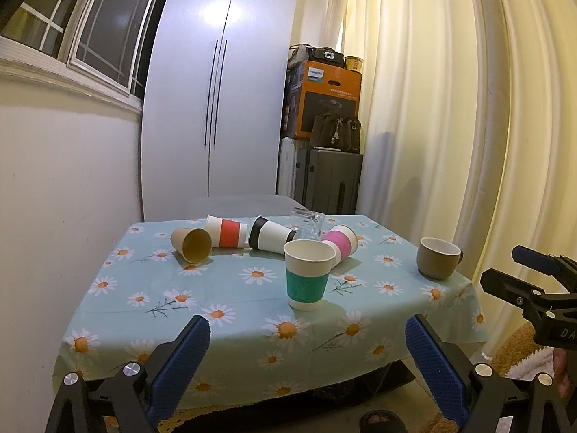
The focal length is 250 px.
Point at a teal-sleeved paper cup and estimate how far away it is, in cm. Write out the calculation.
Position in the image: (309, 289)
Edge pixels: (309, 239), (314, 309)
Apparent size = √((314 - 309)² + (309 - 239)²) = 70 px
True size ≈ 10.7 cm
Depth = focal length · true size / apparent size = 250 · 10.7 / 70 = 38.2 cm
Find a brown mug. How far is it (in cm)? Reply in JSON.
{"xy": [437, 256], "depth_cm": 47.3}
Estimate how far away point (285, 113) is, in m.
1.635
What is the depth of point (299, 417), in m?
0.532
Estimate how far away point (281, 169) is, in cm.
179.3
